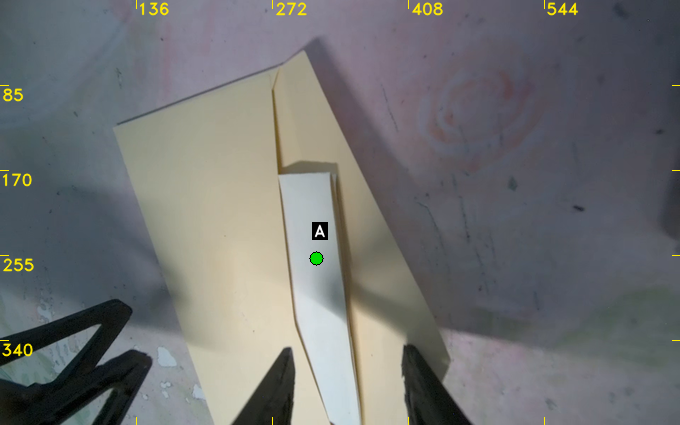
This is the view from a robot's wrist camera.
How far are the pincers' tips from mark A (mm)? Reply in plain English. Around 41 millimeters to mark A.
